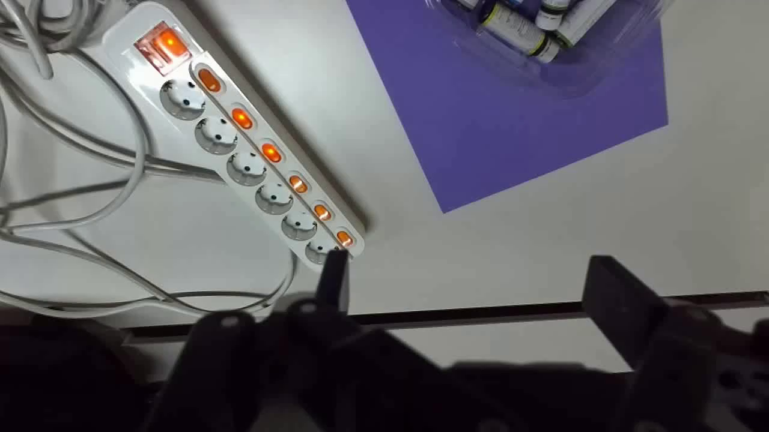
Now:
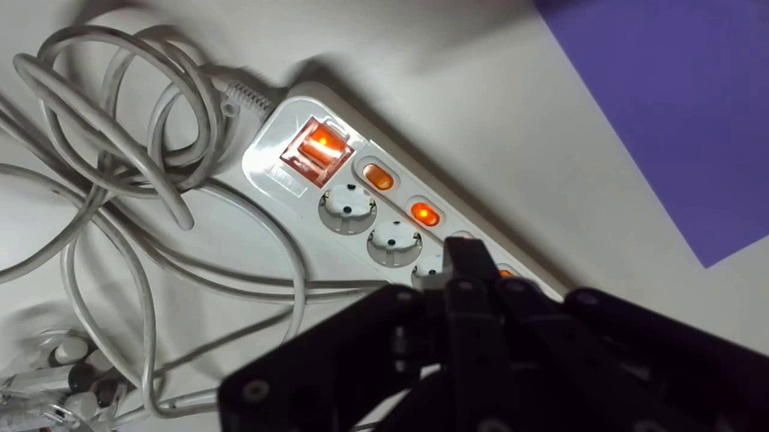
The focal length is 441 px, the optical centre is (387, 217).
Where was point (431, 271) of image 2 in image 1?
[246, 167]
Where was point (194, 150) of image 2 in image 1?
[66, 22]
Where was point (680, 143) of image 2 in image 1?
[430, 117]
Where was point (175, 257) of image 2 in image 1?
[35, 107]
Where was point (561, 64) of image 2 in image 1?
[356, 38]
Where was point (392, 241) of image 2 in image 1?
[218, 136]
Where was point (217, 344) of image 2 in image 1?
[63, 195]
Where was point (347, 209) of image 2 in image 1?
[186, 101]
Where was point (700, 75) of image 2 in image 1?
[444, 73]
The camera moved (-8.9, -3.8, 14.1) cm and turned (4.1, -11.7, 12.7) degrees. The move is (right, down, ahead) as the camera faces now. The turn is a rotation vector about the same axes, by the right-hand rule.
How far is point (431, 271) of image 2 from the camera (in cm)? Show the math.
In image 1: (246, 167)
Lens distortion: small
Without the rotation = (246, 167) rotated by (-4.1, 11.7, -12.7) degrees = (336, 221)
Parallax in x = 336 - 431 = -95 px
Pixels from centre = 336 - 387 = -51 px
Depth = (focal length * move right - pixels from centre * move ahead) / parallax = (441 * (-8.9) - (-51) * 14.1) / (-95) = (-3924.9 - (-719.1)) / (-95) = -3205.8 / (-95) = 33.7 cm
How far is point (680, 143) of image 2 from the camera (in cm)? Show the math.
In image 1: (430, 117)
Lens distortion: small
Without the rotation = (430, 117) rotated by (-4.1, 11.7, -12.7) degrees = (501, 129)
Parallax in x = 501 - 680 = -179 px
Pixels from centre = 501 - 387 = 114 px
Depth = (focal length * move right - pixels from centre * move ahead) / parallax = (441 * (-8.9) - 114 * 14.1) / (-179) = (-3924.9 - 1607.4) / (-179) = -5532.3 / (-179) = 30.9 cm
